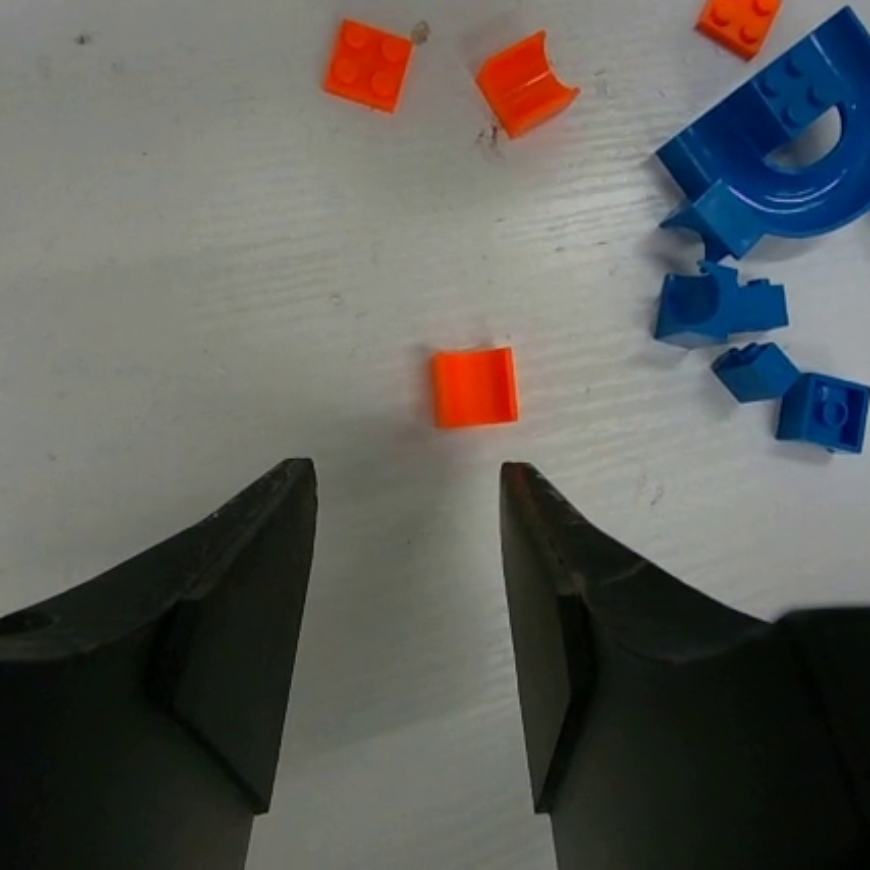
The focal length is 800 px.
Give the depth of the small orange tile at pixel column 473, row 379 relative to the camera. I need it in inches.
7 in.
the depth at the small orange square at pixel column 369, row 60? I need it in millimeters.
170 mm.
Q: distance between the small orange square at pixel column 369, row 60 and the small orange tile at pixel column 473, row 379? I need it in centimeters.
7 cm.
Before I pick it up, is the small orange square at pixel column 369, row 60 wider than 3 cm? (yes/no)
No.
